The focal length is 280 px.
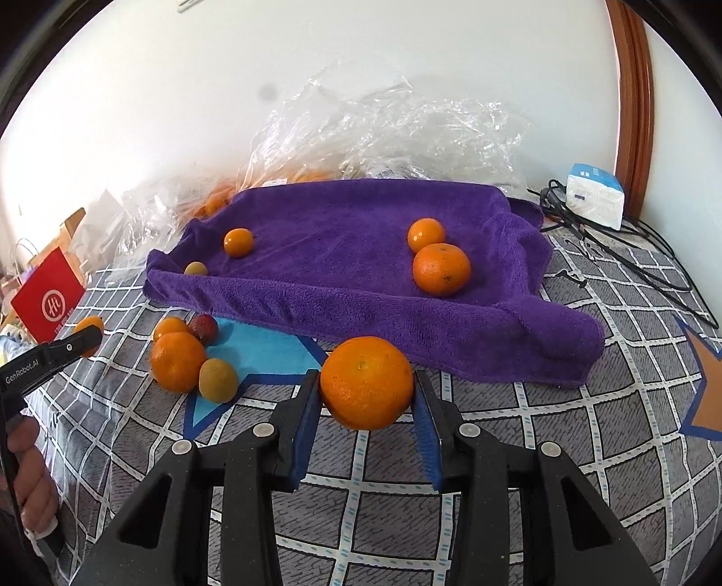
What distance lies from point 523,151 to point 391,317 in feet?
1.396

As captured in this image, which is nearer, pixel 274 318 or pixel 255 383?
pixel 255 383

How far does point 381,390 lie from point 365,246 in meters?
0.176

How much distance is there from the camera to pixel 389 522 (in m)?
0.095

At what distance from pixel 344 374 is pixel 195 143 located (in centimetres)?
59.8

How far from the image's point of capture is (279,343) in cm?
18.4

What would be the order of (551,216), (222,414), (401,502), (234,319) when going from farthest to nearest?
1. (551,216)
2. (234,319)
3. (222,414)
4. (401,502)

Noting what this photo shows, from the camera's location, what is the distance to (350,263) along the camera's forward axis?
234mm

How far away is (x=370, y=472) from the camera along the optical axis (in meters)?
0.115

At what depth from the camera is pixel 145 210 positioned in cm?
34.6

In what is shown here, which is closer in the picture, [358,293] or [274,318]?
[358,293]

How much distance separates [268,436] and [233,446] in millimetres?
12

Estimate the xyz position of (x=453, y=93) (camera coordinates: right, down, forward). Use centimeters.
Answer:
(13.7, -33.7, 32.8)

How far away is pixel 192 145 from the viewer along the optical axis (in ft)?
1.395

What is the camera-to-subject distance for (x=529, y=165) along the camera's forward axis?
1.224ft

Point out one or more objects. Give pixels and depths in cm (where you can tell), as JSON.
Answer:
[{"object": "small yellowish fruit", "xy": [195, 269]}, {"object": "white box", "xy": [595, 194]}, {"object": "greenish fruit", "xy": [218, 380], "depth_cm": 14.3}, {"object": "purple towel", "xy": [361, 288]}, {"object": "red fruit", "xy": [204, 328], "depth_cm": 18.2}]

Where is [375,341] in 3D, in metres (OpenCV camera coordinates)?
(0.004, 0.014, 0.115)

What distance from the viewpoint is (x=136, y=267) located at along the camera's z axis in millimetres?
302
